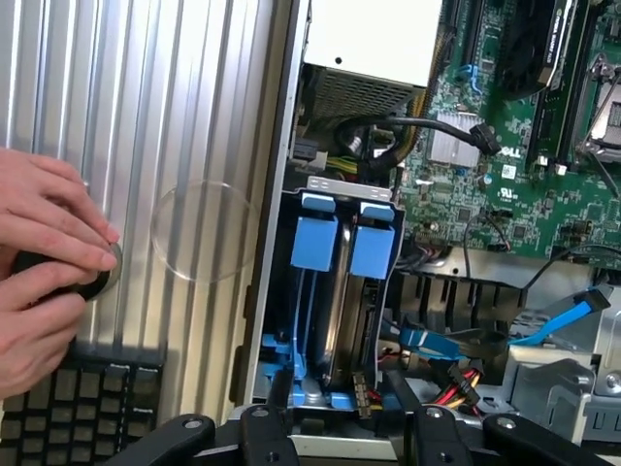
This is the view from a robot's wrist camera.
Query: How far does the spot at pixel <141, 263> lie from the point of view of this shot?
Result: 34.7 centimetres
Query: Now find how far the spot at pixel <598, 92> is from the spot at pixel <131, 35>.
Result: 42.5 centimetres
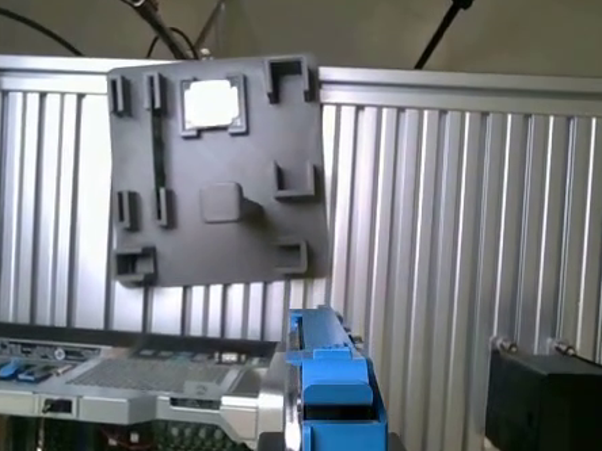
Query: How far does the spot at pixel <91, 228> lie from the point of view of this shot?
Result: 53.1 centimetres
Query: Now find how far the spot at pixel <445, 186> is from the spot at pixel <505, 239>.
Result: 7.6 centimetres
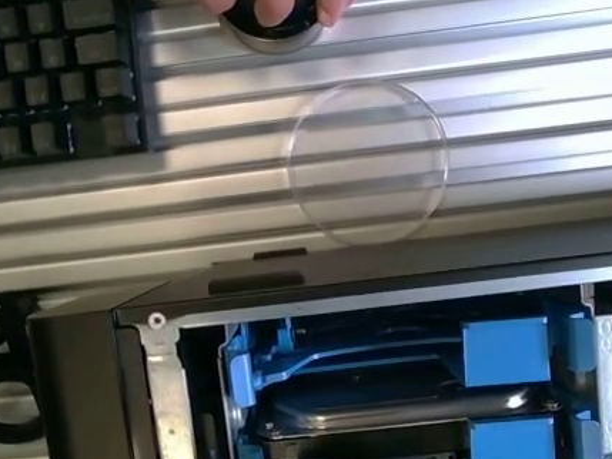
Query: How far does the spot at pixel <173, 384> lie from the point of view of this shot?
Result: 16.2 centimetres
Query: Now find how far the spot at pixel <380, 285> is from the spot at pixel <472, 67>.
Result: 21.9 centimetres
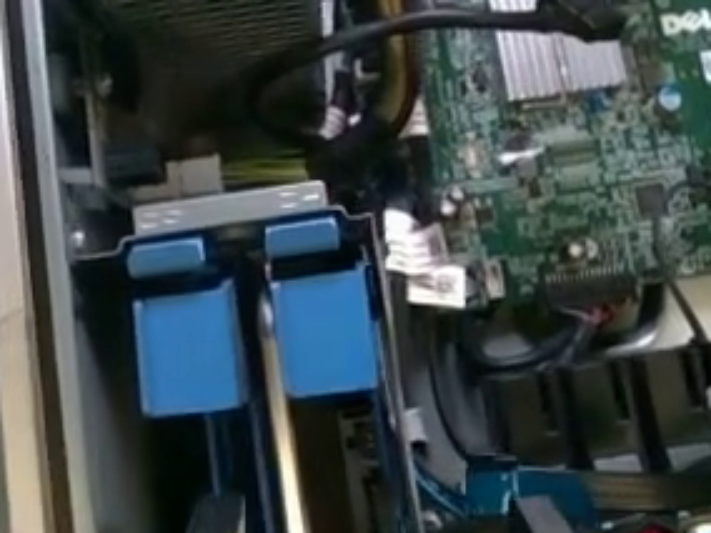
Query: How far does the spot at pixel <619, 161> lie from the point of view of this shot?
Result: 36.7 centimetres
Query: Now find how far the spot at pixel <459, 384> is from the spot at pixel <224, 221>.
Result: 16.6 centimetres
